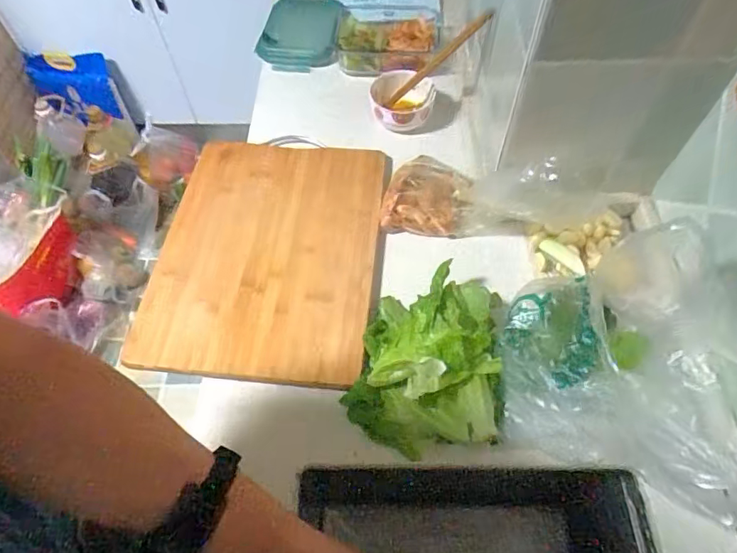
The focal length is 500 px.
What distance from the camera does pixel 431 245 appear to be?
0.708 meters

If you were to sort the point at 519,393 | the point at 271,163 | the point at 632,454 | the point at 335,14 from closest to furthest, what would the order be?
the point at 632,454 → the point at 519,393 → the point at 271,163 → the point at 335,14

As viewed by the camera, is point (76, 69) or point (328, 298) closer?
point (328, 298)

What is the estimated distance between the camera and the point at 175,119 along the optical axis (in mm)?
1815

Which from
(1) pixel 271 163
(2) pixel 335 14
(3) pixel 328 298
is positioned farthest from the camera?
(2) pixel 335 14

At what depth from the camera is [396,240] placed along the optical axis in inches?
28.02

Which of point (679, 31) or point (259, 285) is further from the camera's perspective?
point (259, 285)

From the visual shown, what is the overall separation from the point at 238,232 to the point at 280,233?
0.206 ft

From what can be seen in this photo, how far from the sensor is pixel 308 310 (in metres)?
0.637

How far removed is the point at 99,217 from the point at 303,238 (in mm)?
1279

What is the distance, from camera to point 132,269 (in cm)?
159.0

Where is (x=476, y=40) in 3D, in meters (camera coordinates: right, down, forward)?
(0.178, -0.388, 0.821)

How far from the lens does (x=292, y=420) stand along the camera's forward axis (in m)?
0.580

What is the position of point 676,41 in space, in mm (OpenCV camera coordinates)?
(330, -251, 533)

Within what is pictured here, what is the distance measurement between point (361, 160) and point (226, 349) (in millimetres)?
369

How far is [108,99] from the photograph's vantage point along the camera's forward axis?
5.601ft

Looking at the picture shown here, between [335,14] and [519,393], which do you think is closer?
[519,393]

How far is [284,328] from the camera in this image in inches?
24.67

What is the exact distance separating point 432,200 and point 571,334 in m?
0.279

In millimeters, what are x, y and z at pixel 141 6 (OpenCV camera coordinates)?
(-709, -840, 1552)

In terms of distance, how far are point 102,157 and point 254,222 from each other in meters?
1.040

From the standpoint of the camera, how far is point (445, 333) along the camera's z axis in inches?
22.92

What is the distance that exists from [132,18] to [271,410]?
152.4 centimetres
